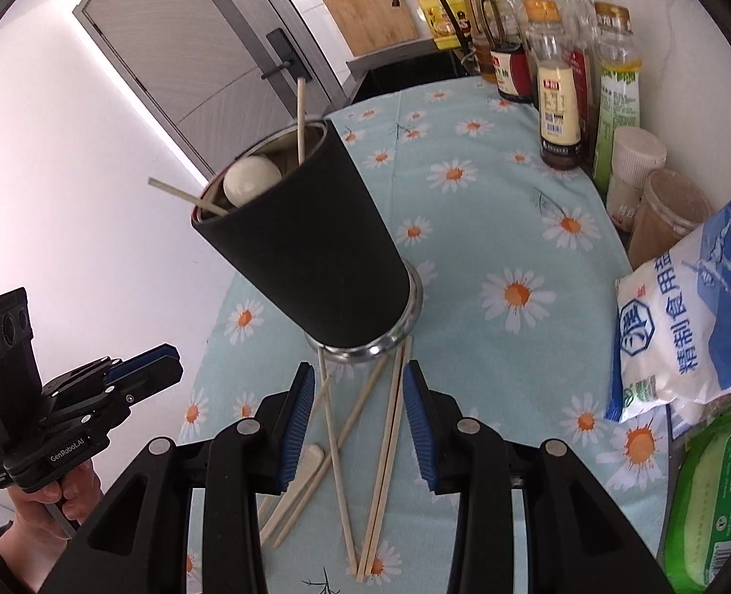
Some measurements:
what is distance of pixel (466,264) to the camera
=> Approximately 25.9 cm
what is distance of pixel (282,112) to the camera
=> Approximately 110.6 cm
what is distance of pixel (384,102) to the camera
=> Approximately 55.7 cm
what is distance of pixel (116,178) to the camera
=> Approximately 96.9 cm
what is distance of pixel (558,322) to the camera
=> Approximately 19.7 cm
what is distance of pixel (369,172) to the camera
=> Approximately 40.6 cm
